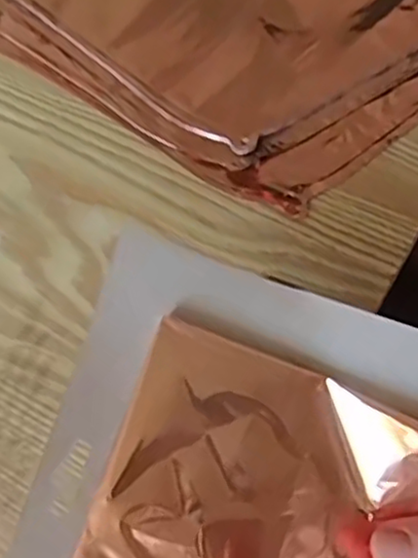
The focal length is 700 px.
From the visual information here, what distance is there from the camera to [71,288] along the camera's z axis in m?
0.376

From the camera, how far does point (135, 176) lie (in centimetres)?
40.4

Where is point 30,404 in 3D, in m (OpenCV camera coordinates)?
(-0.090, 0.064, 0.353)

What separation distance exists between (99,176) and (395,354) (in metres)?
0.205

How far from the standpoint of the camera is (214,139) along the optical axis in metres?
0.405

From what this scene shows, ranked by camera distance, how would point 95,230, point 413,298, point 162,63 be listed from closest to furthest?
point 95,230, point 162,63, point 413,298

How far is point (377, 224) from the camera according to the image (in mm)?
383

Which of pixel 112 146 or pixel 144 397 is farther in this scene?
pixel 112 146

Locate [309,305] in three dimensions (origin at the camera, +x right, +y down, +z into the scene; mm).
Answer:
(40, 11, 281)

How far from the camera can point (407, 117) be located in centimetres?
40.6

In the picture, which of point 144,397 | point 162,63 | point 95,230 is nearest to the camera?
point 144,397

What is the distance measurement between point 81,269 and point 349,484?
7.37 inches

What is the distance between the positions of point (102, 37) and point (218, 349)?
25.1 centimetres

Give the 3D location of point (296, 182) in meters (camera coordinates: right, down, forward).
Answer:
(0.049, -0.053, 0.393)

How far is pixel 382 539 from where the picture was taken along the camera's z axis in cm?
26.3

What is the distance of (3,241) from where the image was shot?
1.285ft

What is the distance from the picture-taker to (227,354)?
27.0cm

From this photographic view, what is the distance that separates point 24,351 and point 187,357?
131mm

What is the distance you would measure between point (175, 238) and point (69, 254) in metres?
0.058

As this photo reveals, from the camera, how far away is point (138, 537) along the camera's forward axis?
9.41 inches

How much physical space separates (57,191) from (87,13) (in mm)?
124
